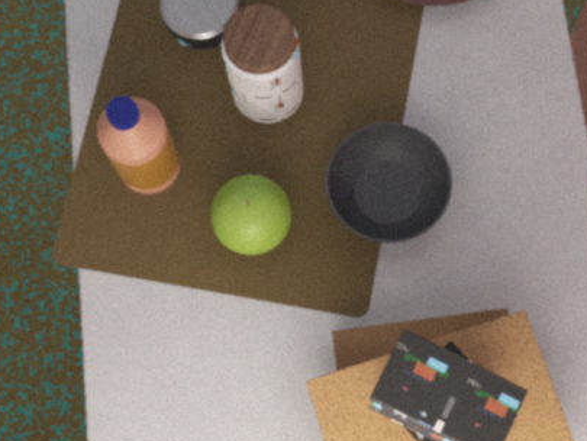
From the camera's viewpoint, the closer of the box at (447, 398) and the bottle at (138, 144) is the box.
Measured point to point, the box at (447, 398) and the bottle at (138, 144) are 40.0 cm apart.
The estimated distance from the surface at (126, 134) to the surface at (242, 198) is 12.9 cm.
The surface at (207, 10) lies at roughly 122.4 cm from the camera.
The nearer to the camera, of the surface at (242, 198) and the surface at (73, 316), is the surface at (242, 198).
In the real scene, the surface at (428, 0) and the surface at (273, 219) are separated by 31.9 cm, point to point.
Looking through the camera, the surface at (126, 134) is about 108.4 cm away.
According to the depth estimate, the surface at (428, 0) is 123.8 cm from the camera.
